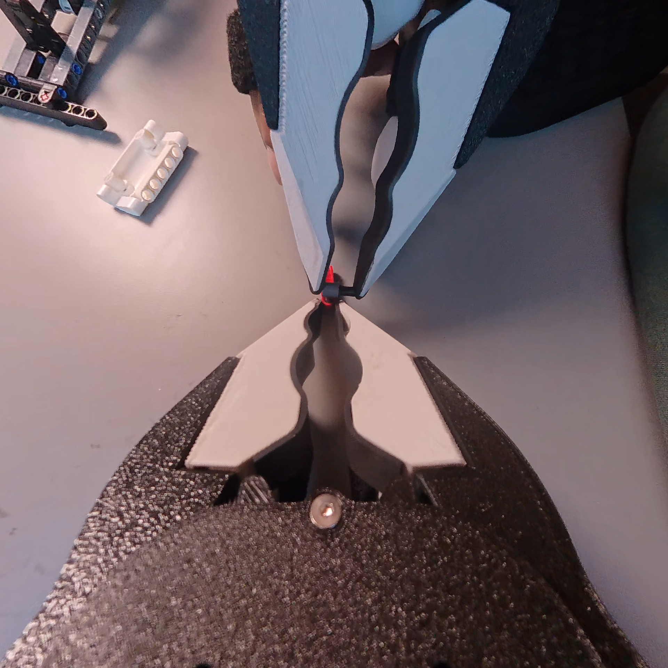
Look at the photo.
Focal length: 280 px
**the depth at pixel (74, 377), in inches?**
Roughly 5.6in

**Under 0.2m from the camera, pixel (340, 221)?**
Yes

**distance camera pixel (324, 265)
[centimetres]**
Roughly 12.0cm

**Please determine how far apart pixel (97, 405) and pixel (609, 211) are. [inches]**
Roughly 12.2in

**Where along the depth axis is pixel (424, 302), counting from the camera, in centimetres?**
Roughly 15.7cm

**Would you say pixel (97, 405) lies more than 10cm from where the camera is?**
Yes

